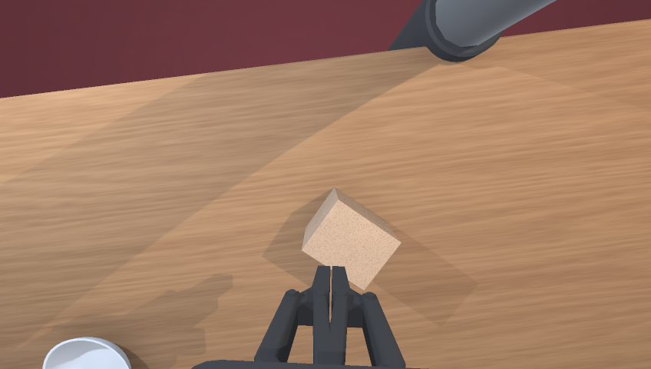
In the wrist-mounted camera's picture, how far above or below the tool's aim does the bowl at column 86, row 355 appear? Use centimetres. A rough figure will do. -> down: 20 cm
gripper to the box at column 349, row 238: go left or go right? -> right
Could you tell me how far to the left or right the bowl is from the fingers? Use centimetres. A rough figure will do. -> left: 33 cm
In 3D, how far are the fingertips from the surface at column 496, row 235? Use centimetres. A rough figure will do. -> 27 cm
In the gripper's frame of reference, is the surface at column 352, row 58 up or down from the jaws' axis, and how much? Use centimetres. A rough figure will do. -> up: 18 cm
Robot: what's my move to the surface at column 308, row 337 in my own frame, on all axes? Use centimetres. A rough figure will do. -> left: 3 cm, down: 18 cm, forward: 15 cm
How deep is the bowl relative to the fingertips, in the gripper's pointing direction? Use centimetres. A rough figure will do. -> 13 cm
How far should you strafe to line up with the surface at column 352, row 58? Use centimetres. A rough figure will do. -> right: 2 cm
